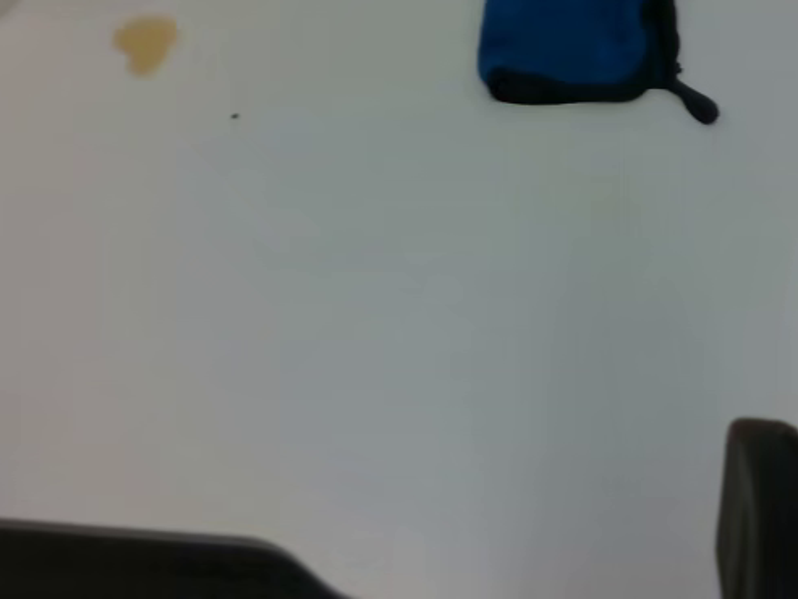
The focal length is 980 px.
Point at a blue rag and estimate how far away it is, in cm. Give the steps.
Position in the image: (575, 31)
Edges: (484, 20), (679, 41)
Size in the image = sqrt((679 - 484)**2 + (41 - 20)**2) = 196 px
True size ~ 12.4 cm
Depth = focal length * true size / size in the image = 980 * 12.4 / 196 = 62.0 cm
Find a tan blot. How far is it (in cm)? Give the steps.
Position in the image: (148, 39)
Edges: (127, 56), (175, 26)
Size in the image = sqrt((175 - 127)**2 + (56 - 26)**2) = 57 px
True size ~ 3.6 cm
Depth = focal length * true size / size in the image = 980 * 3.6 / 57 = 61.9 cm
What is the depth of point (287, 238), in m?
0.548
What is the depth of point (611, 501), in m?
0.471
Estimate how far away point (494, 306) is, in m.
0.526
